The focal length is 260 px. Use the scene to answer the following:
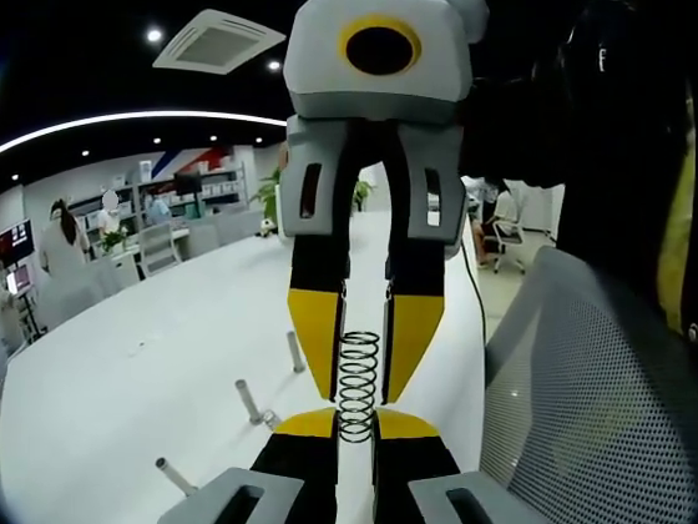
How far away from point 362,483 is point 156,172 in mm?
6589

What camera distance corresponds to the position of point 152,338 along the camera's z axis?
42.0cm

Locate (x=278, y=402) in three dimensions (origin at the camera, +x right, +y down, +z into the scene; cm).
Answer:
(-8.5, 16.2, 26.9)

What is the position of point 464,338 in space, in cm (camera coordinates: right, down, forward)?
(17.3, 11.3, 35.6)

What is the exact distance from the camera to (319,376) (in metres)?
0.10

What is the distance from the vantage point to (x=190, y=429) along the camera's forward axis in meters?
0.22

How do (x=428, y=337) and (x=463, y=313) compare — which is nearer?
(x=428, y=337)

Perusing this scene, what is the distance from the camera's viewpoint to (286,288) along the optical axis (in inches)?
24.68

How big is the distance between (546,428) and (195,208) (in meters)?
4.73

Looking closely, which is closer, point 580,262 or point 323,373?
point 323,373

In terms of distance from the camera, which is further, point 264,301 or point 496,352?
point 264,301

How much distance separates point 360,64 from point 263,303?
0.53 m

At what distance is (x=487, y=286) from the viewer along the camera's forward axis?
241.6 cm

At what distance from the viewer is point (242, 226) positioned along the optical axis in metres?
2.08

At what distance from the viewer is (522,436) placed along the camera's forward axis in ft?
0.52

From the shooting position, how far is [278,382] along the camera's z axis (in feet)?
1.00

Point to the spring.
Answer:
(358, 383)

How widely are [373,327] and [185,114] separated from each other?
15.071ft
